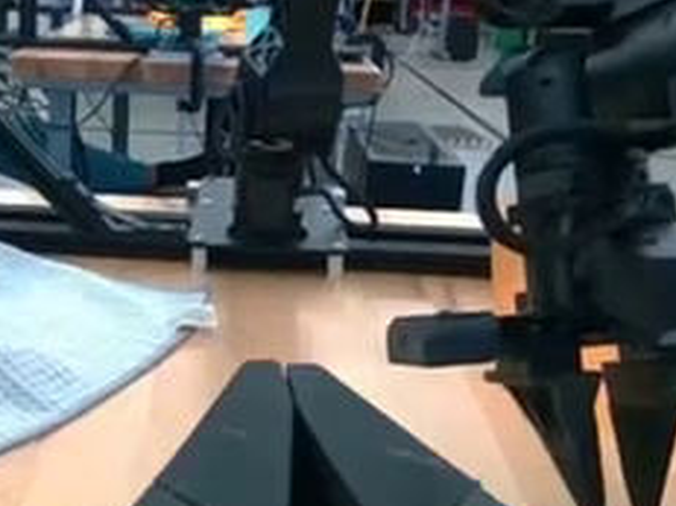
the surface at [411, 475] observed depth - 3.1 inches.
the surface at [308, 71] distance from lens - 28.1 inches.
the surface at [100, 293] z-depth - 26.1 inches.
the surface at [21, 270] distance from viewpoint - 27.1 inches.
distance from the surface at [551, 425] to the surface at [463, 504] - 15.2 inches.
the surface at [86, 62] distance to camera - 75.1 inches.
